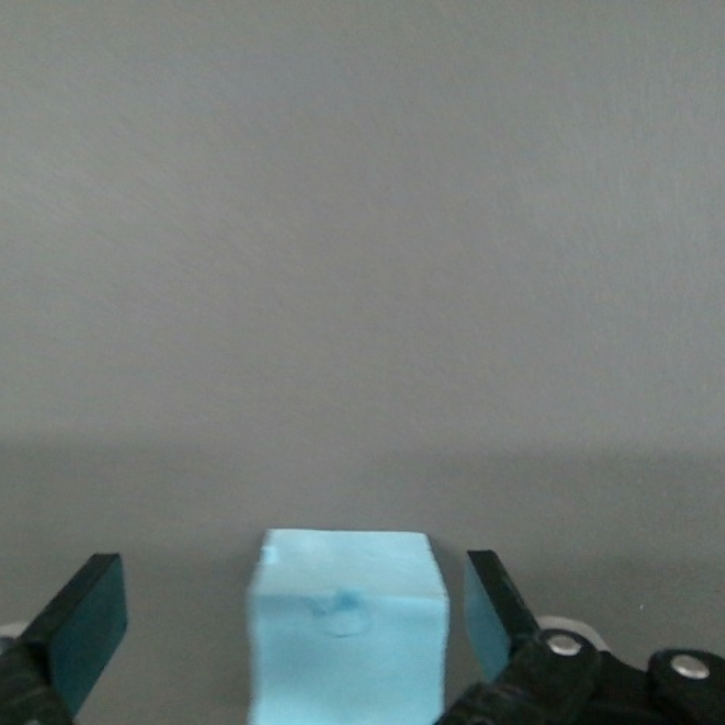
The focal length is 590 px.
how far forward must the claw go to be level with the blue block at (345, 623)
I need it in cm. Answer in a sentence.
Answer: The remaining forward travel before the fingers are even with the blue block at (345, 623) is 2.1 cm.
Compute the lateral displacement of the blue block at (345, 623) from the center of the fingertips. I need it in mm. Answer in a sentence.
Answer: The lateral move that lines the hand up with the blue block at (345, 623) is 14 mm right.
